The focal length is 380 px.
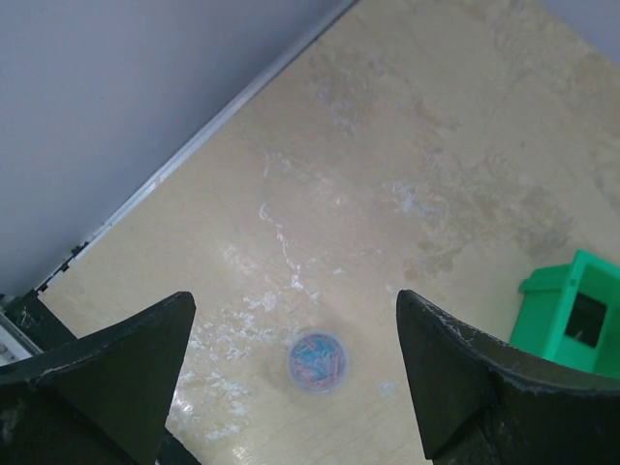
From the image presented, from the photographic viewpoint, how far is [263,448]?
382mm

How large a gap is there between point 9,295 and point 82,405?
426 millimetres

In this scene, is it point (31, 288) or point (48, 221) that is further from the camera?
point (31, 288)

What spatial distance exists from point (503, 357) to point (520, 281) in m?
0.405

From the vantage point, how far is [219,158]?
0.437 m

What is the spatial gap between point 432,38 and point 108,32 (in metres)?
0.387

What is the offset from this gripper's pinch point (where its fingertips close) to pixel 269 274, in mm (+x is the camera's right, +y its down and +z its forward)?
(-41, 18, 267)

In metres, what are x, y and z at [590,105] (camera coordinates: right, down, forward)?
(0.358, -0.170, 0.484)

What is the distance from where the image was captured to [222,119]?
450mm

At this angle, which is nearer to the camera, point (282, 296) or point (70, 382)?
point (70, 382)

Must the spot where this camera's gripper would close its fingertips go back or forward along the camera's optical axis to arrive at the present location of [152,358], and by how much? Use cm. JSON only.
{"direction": "back", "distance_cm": 4.1}

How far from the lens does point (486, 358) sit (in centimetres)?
7.9

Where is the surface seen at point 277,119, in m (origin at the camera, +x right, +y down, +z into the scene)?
(-0.045, -0.139, 0.451)

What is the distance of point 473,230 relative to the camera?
1.446 ft

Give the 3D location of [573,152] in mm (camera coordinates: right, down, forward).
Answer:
(325, -105, 469)

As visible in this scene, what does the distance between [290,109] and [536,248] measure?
336 millimetres

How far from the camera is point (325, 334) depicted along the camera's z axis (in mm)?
375

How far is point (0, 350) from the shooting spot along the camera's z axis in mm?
376

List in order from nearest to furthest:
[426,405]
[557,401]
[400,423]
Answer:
1. [557,401]
2. [426,405]
3. [400,423]

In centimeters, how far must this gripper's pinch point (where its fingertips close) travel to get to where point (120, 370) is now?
7.1

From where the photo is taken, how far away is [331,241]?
1.399ft

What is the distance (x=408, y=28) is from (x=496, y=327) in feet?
1.274

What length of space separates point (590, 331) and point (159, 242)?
0.495 m

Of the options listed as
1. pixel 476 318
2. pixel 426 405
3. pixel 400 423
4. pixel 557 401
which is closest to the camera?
pixel 557 401

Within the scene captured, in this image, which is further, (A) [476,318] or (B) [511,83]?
(B) [511,83]

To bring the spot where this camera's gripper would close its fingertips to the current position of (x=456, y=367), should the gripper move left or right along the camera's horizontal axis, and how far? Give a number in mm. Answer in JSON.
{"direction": "right", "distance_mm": 42}

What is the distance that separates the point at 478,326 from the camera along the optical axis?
1.376 feet
